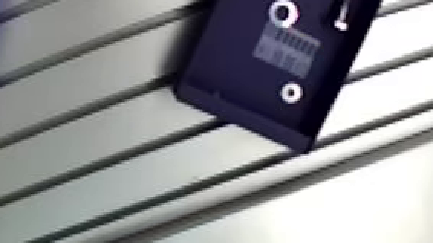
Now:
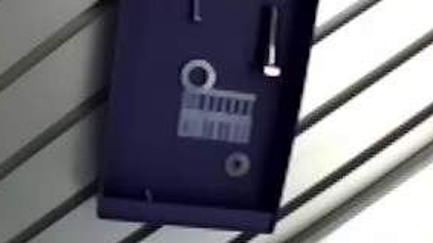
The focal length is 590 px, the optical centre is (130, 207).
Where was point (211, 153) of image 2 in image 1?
[274, 77]
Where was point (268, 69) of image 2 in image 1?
[338, 23]
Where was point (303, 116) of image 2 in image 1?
[353, 71]
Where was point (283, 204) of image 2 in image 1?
[320, 136]
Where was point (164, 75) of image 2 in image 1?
[257, 4]
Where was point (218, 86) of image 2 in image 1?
[295, 26]
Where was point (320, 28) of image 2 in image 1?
[384, 7]
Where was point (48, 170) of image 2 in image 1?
[138, 53]
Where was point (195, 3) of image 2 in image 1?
out of view
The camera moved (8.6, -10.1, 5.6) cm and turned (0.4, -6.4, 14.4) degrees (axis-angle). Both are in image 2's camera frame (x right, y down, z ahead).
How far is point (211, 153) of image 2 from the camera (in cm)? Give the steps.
Same point in image 1: (274, 77)
Lens distortion: too large to triangulate
Estimated depth ≈ 40.7 cm
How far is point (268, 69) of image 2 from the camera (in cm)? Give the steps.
Same point in image 1: (338, 23)
Lens distortion: too large to triangulate
Estimated depth ≈ 36.8 cm
